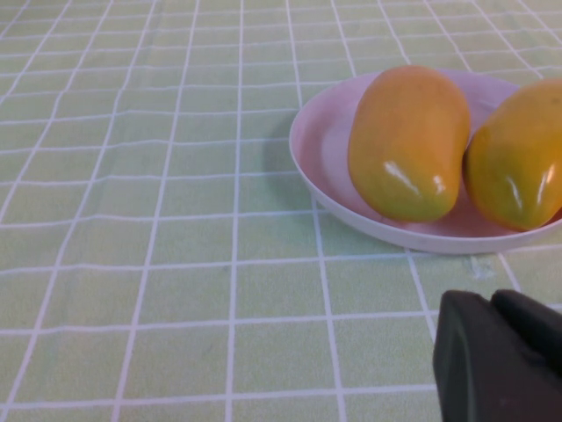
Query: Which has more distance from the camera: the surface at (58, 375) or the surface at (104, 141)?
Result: the surface at (104, 141)
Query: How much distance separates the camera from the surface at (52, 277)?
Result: about 289 millimetres
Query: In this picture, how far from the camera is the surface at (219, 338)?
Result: about 254 millimetres
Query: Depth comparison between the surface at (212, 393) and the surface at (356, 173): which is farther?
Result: the surface at (356, 173)
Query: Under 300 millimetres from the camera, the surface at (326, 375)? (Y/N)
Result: Y
